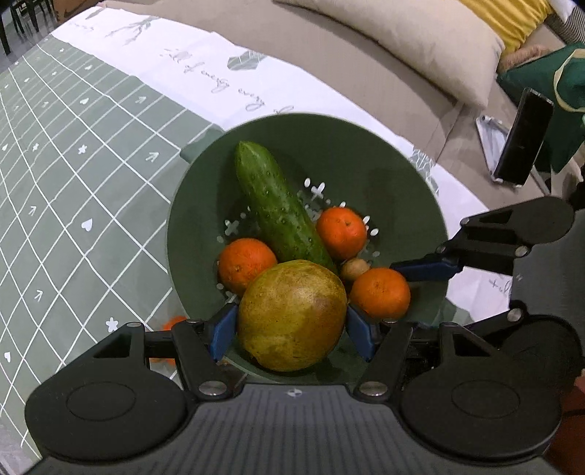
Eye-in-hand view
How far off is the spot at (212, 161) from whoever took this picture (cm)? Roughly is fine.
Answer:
18
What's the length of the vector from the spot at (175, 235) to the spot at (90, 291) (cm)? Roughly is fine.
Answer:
13
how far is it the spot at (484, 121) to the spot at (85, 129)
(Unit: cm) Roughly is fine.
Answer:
60
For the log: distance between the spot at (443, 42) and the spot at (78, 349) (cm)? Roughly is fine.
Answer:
63
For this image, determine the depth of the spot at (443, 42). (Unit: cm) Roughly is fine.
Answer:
30
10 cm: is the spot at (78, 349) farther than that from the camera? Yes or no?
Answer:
Yes
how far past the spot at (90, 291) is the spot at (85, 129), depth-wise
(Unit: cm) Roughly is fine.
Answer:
5
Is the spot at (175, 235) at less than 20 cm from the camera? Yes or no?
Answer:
Yes
